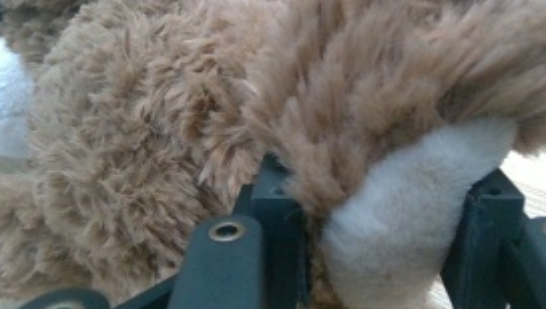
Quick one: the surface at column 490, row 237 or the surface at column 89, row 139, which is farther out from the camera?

the surface at column 89, row 139

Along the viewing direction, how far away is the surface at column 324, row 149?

7.8cm

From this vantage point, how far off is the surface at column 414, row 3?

7.2cm

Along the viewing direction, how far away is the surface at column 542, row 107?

7.1cm

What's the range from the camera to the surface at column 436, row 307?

15.2cm

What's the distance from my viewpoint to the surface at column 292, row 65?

8.1cm

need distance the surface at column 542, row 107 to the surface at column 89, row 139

11.1cm

